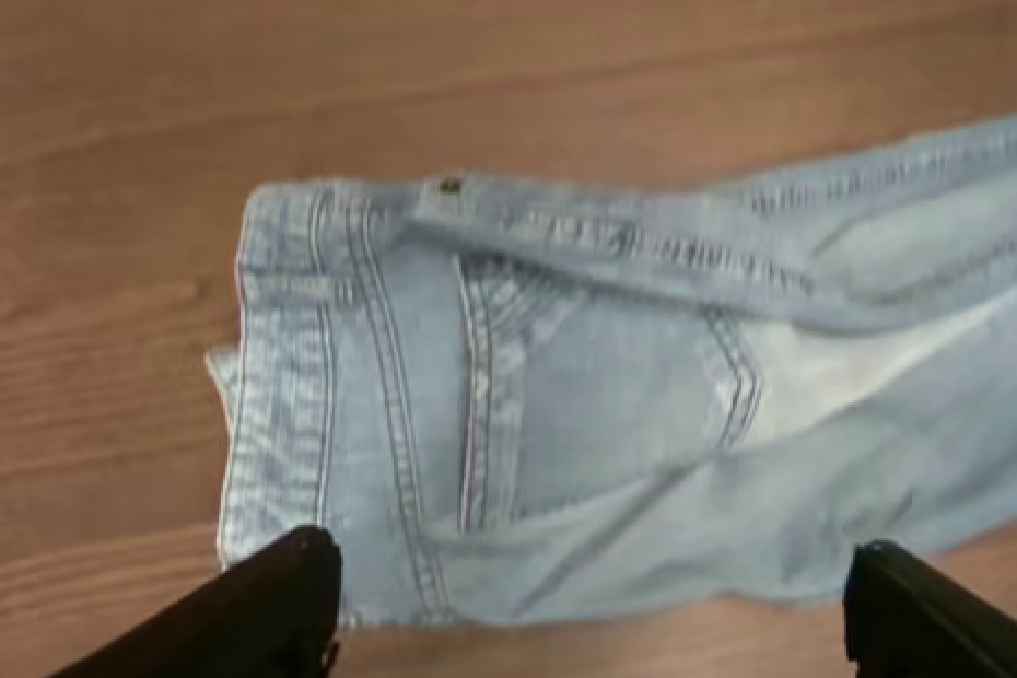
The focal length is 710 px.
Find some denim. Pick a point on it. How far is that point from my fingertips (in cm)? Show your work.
Where the fingertips would meet: at (593, 566), depth ~ 9.5 cm
Denim: at (600, 396), depth ~ 35.1 cm
Ahead = object depth - fingertip depth = 35.1 - 9.5 = 25.6 cm
Right of the fingertips ~ 0.1 cm
Down from the fingertips ~ 0.7 cm
Distance = sqrt(ahead**2 + right**2 + down**2) = sqrt(25.6**2 + 0.1**2 + 0.7**2) = 25.6 cm
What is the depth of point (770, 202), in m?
0.39
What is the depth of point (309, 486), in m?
0.33
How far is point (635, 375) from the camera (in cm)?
35.0
